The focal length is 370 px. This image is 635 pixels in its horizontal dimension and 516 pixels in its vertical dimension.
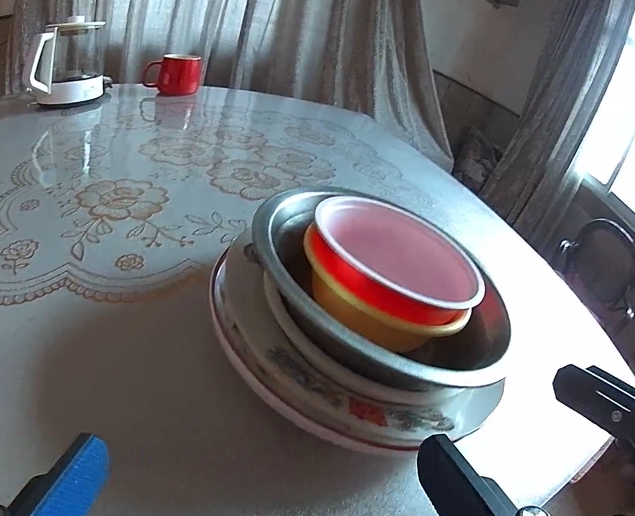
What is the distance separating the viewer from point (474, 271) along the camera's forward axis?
237 millimetres

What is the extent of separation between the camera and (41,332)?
179mm

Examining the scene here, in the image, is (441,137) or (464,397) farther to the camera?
(441,137)

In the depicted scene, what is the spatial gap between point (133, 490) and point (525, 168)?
8.931 feet

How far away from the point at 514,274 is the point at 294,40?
173.8 cm

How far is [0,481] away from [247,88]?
2067mm

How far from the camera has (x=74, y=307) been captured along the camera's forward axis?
0.666ft

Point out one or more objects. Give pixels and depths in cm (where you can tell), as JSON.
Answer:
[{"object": "steel basin", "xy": [477, 358]}, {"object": "red white-lined bowl", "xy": [392, 268], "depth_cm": 24.5}, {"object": "yellow plastic bowl", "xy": [362, 316], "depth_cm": 19.1}, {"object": "white-based glass kettle", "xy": [67, 63]}, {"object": "red mug", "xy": [176, 73], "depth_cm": 67.3}]

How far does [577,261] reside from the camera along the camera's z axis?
1.77 metres

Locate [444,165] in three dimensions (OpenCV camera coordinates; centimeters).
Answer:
(82.3, -61.3, 225.0)

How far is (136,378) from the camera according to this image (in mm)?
179

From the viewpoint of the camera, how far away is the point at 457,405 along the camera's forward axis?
0.619 feet

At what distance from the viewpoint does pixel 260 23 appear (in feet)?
5.44

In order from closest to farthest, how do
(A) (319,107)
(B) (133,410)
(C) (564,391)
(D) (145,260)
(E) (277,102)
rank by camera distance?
1. (C) (564,391)
2. (B) (133,410)
3. (D) (145,260)
4. (E) (277,102)
5. (A) (319,107)

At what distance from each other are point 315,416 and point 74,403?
128 mm

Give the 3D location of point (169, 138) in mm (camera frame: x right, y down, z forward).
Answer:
(-203, -179, 483)

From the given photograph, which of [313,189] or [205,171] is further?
[205,171]

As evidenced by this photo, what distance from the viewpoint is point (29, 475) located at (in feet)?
0.36
